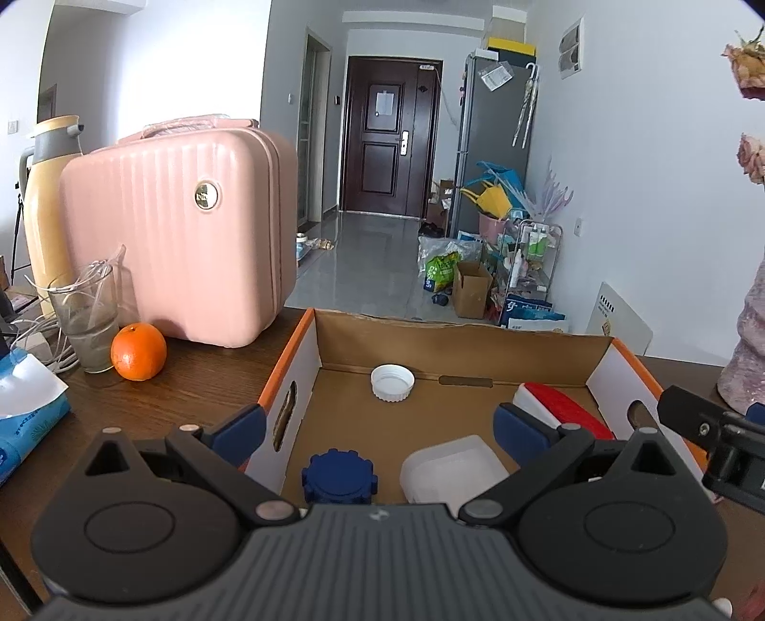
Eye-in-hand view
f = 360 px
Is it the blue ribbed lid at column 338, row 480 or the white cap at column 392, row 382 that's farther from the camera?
The white cap

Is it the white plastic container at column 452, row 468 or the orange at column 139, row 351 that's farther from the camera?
The orange

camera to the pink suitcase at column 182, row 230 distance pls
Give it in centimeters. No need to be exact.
Around 30 centimeters

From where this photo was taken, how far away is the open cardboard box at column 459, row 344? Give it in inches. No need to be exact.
Around 14 inches

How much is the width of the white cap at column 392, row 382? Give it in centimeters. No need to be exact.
Around 4 centimeters

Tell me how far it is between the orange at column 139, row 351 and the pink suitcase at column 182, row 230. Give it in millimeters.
Around 128 millimeters

